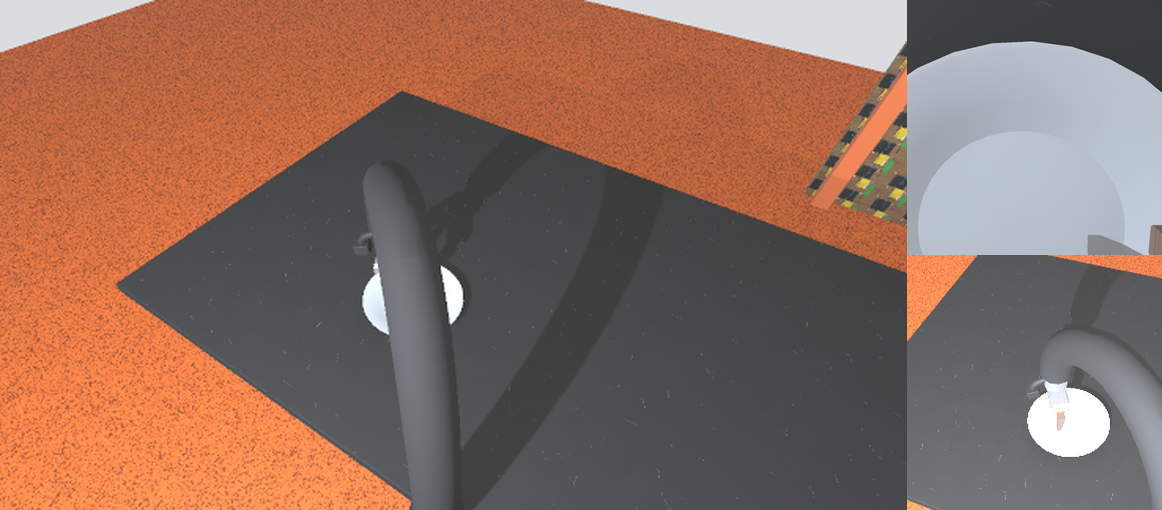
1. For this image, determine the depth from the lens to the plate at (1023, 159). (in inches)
6.4 inches
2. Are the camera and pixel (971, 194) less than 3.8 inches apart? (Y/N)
N
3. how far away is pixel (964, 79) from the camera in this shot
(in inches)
5.5 inches
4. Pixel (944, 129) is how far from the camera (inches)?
6.0 inches
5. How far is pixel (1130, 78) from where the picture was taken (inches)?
5.5 inches
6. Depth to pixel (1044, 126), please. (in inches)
6.2 inches
